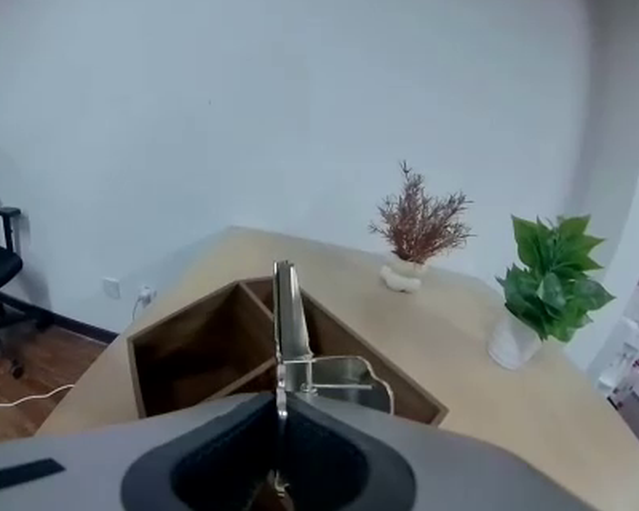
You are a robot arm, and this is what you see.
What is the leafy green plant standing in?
The leafy green plant is in a white pot.
How far back from the lens is the surface at (318, 249) (centimeters)? A rough figure will do.
75 cm.
Please compare the surface at (111, 408) and the surface at (334, 229) and say which is nearer to the camera.
I'd say the surface at (111, 408).
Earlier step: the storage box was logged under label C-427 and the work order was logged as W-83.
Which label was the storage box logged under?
C-427
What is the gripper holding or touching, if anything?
A shiny, silvery and partly see-through object is between the gripper's jaws.
I need to know: is the surface at (123, 152) nearer the camera than the dried plant at (422, 225) is?
No.
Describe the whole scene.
A light wooden table stands near a pale wall, with a brown divided wooden box and two potted plants on it. One plant is reddish-brown and twiggy, and the other has broad green leaves. Part of a black chair and a wooden floor can be seen on the left, and the gripper is at the bottom of the view.
Quick one: depth of the surface at (103, 227) (centimeters)? A rough figure will do.
About 73 cm.
